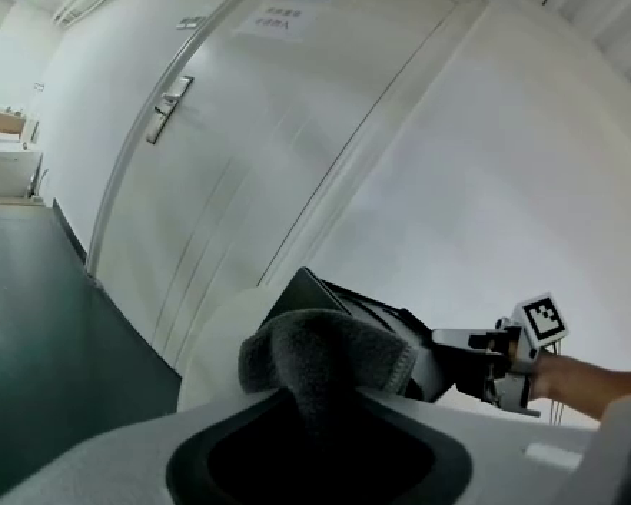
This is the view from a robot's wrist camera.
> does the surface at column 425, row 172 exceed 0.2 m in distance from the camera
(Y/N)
Y
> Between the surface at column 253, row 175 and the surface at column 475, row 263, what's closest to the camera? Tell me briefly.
That's the surface at column 475, row 263.
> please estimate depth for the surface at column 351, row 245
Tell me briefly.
Somewhere near 0.618 m.
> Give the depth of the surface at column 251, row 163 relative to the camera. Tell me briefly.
Its depth is about 0.699 m.
